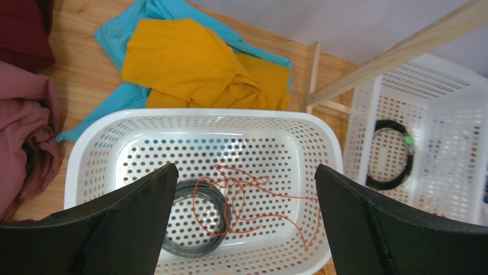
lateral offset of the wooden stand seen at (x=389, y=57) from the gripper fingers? 173 millimeters right
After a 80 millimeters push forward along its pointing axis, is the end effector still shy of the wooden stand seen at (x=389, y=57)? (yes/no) Yes
